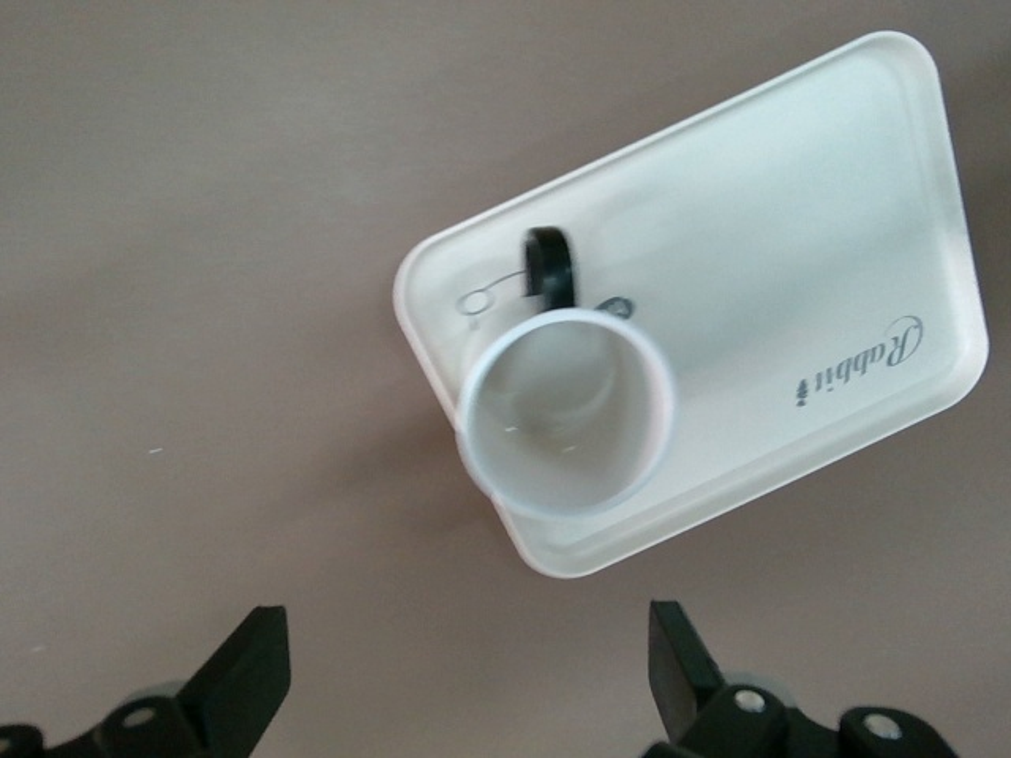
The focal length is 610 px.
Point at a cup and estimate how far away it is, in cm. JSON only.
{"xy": [566, 398], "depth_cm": 35.2}
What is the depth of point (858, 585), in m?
0.413
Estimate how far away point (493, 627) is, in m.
0.389
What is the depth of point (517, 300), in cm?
33.3
